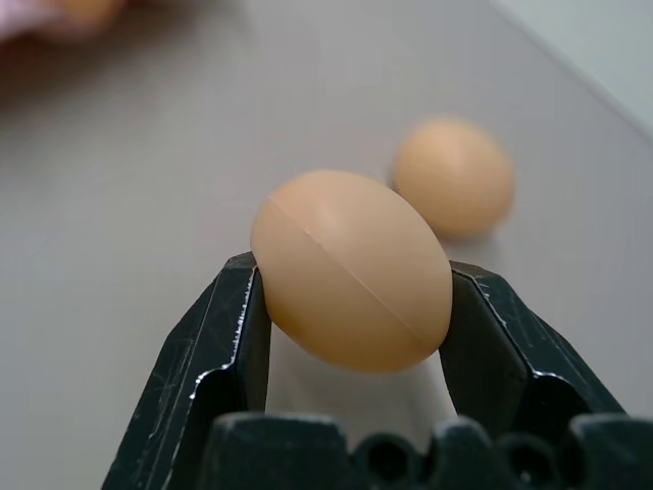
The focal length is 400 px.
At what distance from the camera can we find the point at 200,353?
6.2cm

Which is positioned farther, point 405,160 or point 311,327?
point 405,160

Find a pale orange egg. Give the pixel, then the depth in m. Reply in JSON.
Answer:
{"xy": [352, 270], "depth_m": 0.076}

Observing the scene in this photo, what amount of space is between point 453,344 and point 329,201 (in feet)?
0.126

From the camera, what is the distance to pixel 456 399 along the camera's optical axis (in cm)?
8.0

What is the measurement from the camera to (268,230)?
0.273ft

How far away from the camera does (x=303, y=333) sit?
8.0cm

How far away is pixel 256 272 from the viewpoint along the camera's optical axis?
81 millimetres

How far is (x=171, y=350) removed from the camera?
6.3 cm

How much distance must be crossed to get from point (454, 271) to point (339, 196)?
0.094 ft

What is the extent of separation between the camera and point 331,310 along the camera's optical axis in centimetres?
7.6

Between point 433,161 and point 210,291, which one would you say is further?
point 433,161

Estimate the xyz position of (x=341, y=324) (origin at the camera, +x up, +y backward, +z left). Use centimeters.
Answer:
(-1.5, -7.6, -0.4)

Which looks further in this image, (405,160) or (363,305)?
(405,160)

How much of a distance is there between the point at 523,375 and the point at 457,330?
19 millimetres

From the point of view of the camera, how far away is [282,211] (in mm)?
83

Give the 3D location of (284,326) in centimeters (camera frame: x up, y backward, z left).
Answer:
(-1.7, -8.3, 0.8)
